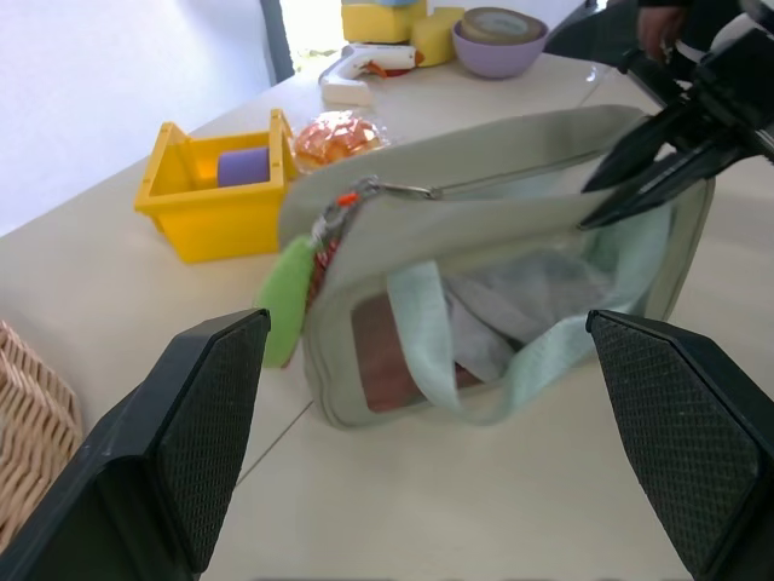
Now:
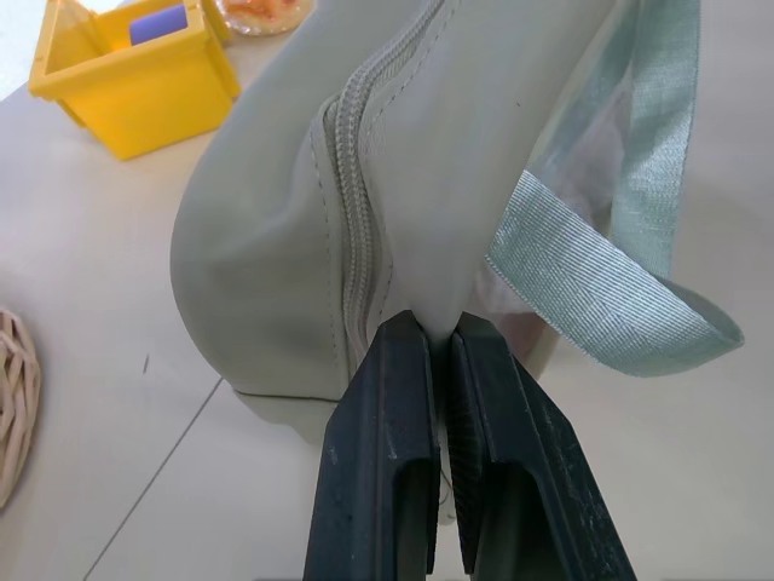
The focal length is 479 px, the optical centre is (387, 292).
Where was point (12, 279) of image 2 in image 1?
[74, 351]
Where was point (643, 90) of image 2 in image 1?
hidden
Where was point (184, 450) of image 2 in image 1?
hidden
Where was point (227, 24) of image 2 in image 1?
[295, 166]
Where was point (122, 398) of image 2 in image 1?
hidden
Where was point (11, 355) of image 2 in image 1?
[70, 426]
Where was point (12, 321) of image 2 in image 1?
[73, 394]
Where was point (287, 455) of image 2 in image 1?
[284, 561]
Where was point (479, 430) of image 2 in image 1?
on the gripper
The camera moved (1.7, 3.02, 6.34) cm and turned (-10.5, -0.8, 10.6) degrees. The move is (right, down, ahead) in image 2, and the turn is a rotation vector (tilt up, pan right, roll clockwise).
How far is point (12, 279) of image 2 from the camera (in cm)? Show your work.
Match in image 1: (74, 351)
Lens distortion: small
With the camera's turn undone = (74, 351) rotated by (10.5, 0.8, -10.6) degrees = (96, 318)
Parallax in x = 96 - 12 = 84 px
Pixels from centre = 96 - 387 = -291 px
Depth = (focal length * move right - pixels from centre * move ahead) / parallax = (479 * 1.7 - (-291) * 6.34) / 84 = (814.3 - (-1844.94)) / 84 = 2659.24 / 84 = 31.7 cm
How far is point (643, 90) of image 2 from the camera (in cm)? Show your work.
Match in image 1: hidden, so can't triangulate
Depth by eye: about 18.7 cm
